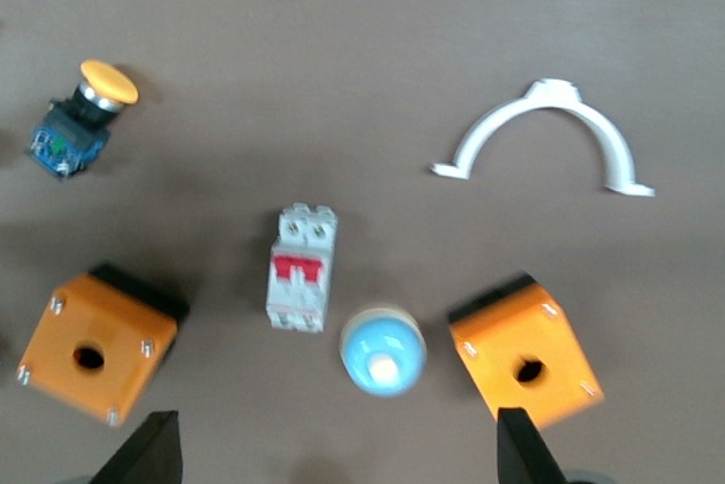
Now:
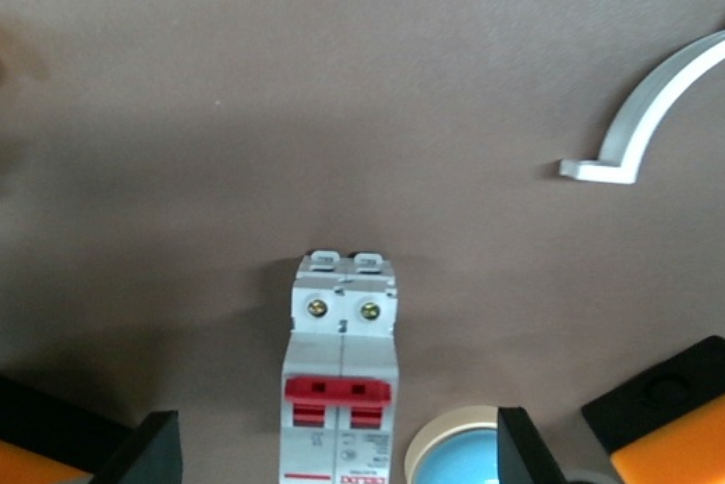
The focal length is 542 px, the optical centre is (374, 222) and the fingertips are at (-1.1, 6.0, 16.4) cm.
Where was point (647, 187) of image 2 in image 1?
[481, 182]
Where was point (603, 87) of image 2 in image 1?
[455, 124]
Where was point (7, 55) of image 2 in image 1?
[142, 89]
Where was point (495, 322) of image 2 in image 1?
[396, 254]
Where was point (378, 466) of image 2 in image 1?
[316, 307]
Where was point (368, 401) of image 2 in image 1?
[312, 266]
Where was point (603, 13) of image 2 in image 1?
[455, 86]
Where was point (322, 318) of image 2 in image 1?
[295, 235]
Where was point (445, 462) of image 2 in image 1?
[360, 329]
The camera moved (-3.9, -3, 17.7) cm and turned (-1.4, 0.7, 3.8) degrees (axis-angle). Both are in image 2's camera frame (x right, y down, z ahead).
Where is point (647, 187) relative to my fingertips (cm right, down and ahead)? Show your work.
Match in image 1: (481, 182)
Lens distortion: small
With the camera's turn undone = (481, 182) rotated by (1.4, -0.7, -3.8) degrees = (471, 162)
Parallax in x = 471 − 647 = -176 px
Pixels from centre = 471 − 374 = 97 px
Depth = (focal length × move right − pixels from centre × move ahead) / parallax = (542 × (-3.9) − 97 × 17.7) / (-176) = (-2113.8 − 1716.9) / (-176) = -3830.7 / (-176) = 21.8 cm
Right of the camera = (x − centre x) × depth / focal length = (647 − 374) × 21.8 / 542 = 11.0 cm
Down from the camera = (y − centre y) × depth / focal length = (187 − 222) × 21.8 / 542 = -1.4 cm
From the fingertips = (right, down, depth) − fingertips = (11.0, -1.4, 21.8) − (-1.1, 6.0, 16.4) = (12.1, -7.4, 5.4) cm
Is that point where the fingertips would close? no
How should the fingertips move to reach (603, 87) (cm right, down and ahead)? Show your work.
Match in image 1: (455, 124)
Lens distortion: small
With the camera's turn undone = (455, 124) rotated by (1.4, -0.7, -3.8) degrees = (441, 105)
Parallax in x = 441 − 603 = -162 px
Pixels from centre = 441 − 374 = 67 px
Depth = (focal length × move right − pixels from centre × move ahead) / parallax = (542 × (-3.9) − 67 × 17.7) / (-162) = (-2113.8 − 1185.9) / (-162) = -3299.7 / (-162) = 20.4 cm
Right of the camera = (x − centre x) × depth / focal length = (603 − 374) × 20.4 / 542 = 8.6 cm
Down from the camera = (y − centre y) × depth / focal length = (87 − 222) × 20.4 / 542 = -5.1 cm
From the fingertips = (right, down, depth) − fingertips = (8.6, -5.1, 20.4) − (-1.1, 6.0, 16.4) = (9.7, -11.1, 4.0) cm
Is that point where the fingertips would close? no
